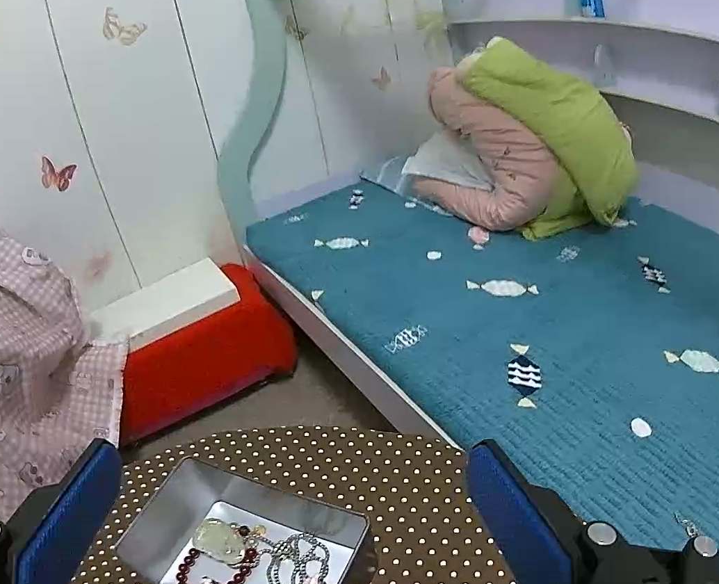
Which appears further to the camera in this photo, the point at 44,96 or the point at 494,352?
the point at 44,96

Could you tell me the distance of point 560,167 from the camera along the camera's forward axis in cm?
105.1

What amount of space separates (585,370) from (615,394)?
7.9 cm

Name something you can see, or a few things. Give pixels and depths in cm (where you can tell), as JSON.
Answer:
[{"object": "tin", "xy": [247, 554], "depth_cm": 26.0}, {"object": "dark red bead bracelet", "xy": [217, 578]}]

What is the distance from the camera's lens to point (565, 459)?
0.583 meters

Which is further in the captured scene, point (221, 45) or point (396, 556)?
point (221, 45)

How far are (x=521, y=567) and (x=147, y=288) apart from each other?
4.900 feet

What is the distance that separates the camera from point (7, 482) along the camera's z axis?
55.0 cm

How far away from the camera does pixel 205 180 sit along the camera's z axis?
136.1 cm

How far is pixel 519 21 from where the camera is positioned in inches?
50.93

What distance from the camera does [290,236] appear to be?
136.7 centimetres

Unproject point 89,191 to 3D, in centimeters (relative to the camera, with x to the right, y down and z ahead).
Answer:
(-84.5, -34.1, 114.9)

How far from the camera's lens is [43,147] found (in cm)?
100.7

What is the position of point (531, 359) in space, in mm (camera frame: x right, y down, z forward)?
(337, 124, 779)

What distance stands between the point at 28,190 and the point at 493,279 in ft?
4.537

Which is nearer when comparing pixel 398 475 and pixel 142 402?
pixel 398 475

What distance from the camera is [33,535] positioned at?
55mm

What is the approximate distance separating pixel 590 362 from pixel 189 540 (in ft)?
2.462
